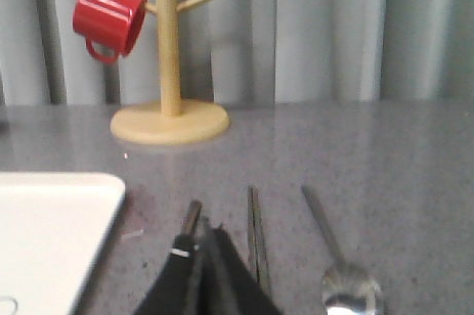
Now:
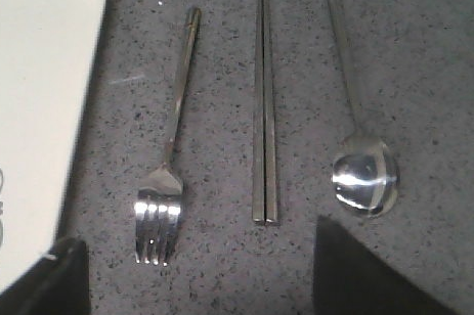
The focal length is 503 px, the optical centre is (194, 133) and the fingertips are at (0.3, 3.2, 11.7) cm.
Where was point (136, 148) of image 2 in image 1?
[141, 287]
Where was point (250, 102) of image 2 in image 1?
[244, 255]
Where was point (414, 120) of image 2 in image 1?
[391, 266]
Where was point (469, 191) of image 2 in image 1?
[454, 313]
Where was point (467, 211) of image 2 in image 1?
out of view
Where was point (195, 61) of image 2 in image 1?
[195, 231]
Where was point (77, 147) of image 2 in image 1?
[88, 287]
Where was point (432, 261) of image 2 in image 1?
out of view
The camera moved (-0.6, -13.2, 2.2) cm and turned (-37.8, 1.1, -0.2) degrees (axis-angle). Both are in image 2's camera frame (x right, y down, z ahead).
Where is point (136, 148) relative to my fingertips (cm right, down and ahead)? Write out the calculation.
In image 1: (141, 287)
Lens distortion: small
Without the rotation = (141, 287) rotated by (37.8, -1.1, 0.2) degrees = (130, -58)
Shift in y = -58 − 148 = -206 px
Pixels from centre = -58 − 133 = -191 px
Depth = (focal length × move down − pixels from centre × move ahead) ÷ shift = (503 × (-13.2) − (-191) × 2.2) ÷ (-206) = (-6639.6 − (-420.2)) ÷ (-206) = -6219.4 ÷ (-206) = 30.2 cm
Right of the camera = (x − centre x) × depth ÷ focal length = (136 − 194) × 30.2 ÷ 503 = -3.5 cm
Down from the camera = (y − centre y) × depth ÷ focal length = (148 − 133) × 30.2 ÷ 503 = 0.9 cm
From the fingertips = (right, down, depth) − fingertips = (-3.5, 0.9, 30.2) − (0.3, 3.2, 11.7) = (-3.8, -2.3, 18.5) cm
Between the fingers? no
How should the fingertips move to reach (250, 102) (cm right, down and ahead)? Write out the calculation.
In image 1: (244, 255)
Lens distortion: small
Without the rotation = (244, 255) rotated by (37.8, -1.1, 0.2) degrees = (237, -92)
Shift in y = -92 − 102 = -194 px
Pixels from centre = -92 − 133 = -225 px
Depth = (focal length × move down − pixels from centre × move ahead) ÷ shift = (503 × (-13.2) − (-225) × 2.2) ÷ (-194) = (-6639.6 − (-495)) ÷ (-194) = -6144.6 ÷ (-194) = 31.7 cm
Right of the camera = (x − centre x) × depth ÷ focal length = (250 − 194) × 31.7 ÷ 503 = 3.5 cm
Down from the camera = (y − centre y) × depth ÷ focal length = (102 − 133) × 31.7 ÷ 503 = -2.0 cm
From the fingertips = (right, down, depth) − fingertips = (3.5, -2.0, 31.7) − (0.3, 3.2, 11.7) = (3.2, -5.2, 20.0) cm
Between the fingers? no
